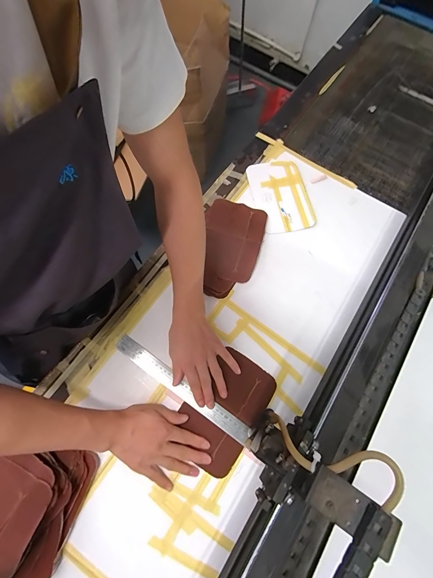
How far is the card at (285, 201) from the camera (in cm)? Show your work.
Edge pixels: (268, 162), (291, 232)
True span: about 18.1 cm
Span in the image = sqrt((291 - 268)^2 + (232 - 162)^2) = 74 px
Focal length: about 280 px
Depth = focal length * true span / span in the image = 280 * 18.1 / 74 = 68.5 cm
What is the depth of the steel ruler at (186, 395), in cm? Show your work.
Edge pixels: (119, 340), (249, 438)
True span: about 30.2 cm
Span in the image = sqrt((249 - 119)^2 + (438 - 340)^2) = 163 px
Depth = focal length * true span / span in the image = 280 * 30.2 / 163 = 51.9 cm
